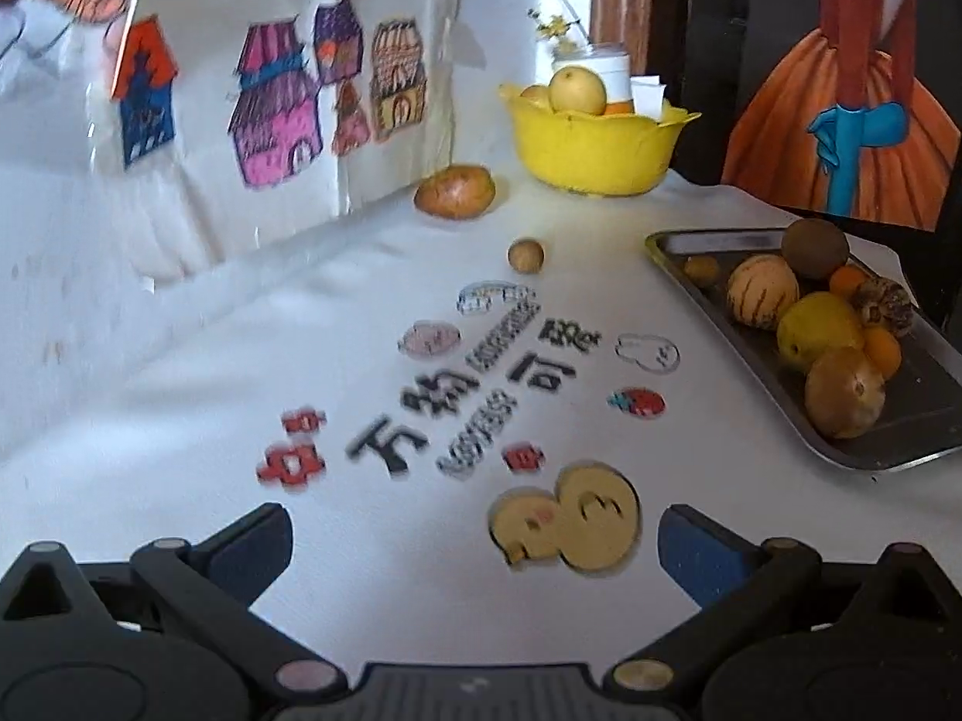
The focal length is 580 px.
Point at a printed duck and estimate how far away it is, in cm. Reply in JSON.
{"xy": [567, 518], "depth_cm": 23.1}
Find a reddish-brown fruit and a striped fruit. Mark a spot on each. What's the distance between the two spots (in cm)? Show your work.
Reddish-brown fruit: pixel (455, 192), depth ≈ 48.1 cm
Striped fruit: pixel (762, 292), depth ≈ 34.4 cm
Gap across the image ≈ 23.1 cm
Depth gap = 48.1 - 34.4 = 13.7 cm
Straight-line distance = √(gap across the image² + depth gap²) = √(23.1² + 13.7²) = 26.9 cm
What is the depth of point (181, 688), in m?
0.052
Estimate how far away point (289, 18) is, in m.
0.308
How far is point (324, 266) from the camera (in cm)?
41.4
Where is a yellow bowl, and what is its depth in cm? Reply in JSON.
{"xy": [590, 151], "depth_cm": 52.0}
